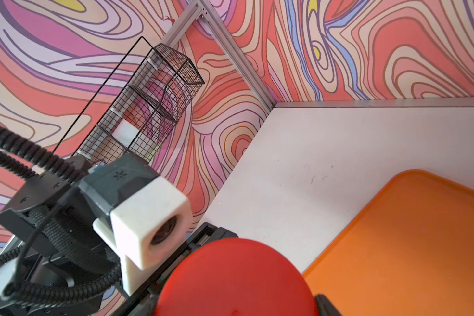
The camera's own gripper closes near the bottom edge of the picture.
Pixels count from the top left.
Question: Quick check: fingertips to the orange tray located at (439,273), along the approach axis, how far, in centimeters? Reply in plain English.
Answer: Projected onto the approach axis, the distance from the fingertips to the orange tray located at (439,273) comes to 15.8 cm.

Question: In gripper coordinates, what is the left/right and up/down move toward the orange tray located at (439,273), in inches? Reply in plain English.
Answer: In the gripper's own frame, pointing the fingers straight at the orange tray located at (439,273) calls for a shift of 10.9 in to the right and 6.0 in down.

